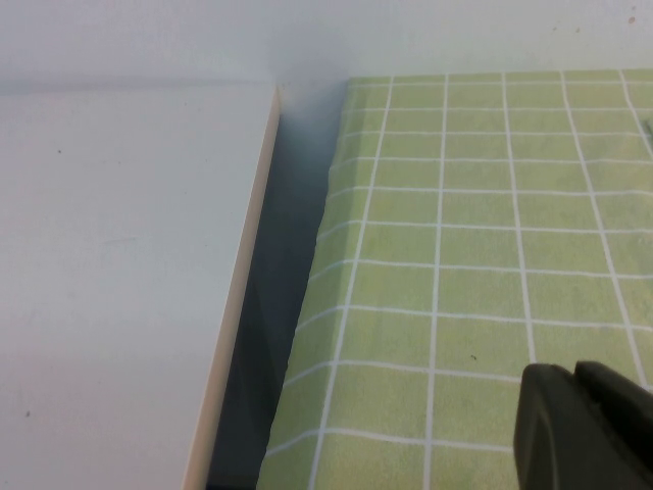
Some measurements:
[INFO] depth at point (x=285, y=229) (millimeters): 717
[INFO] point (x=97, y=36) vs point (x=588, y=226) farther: point (x=97, y=36)
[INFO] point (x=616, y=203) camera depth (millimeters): 396
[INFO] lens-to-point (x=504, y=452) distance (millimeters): 272
